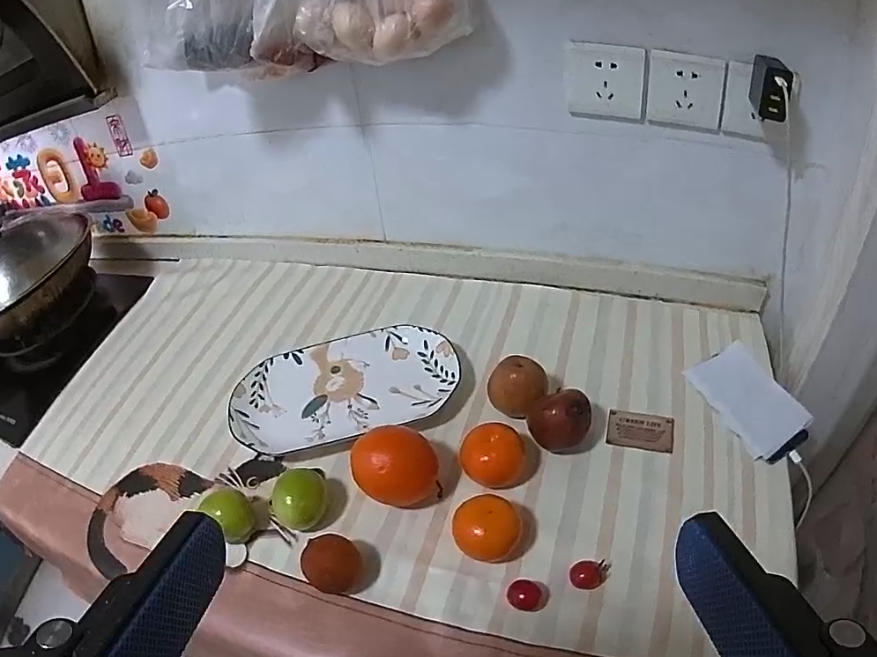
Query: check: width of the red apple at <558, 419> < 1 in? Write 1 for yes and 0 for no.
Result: 0
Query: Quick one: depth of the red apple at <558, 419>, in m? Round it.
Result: roughly 0.53 m
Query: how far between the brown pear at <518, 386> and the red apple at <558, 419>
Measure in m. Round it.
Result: roughly 0.06 m
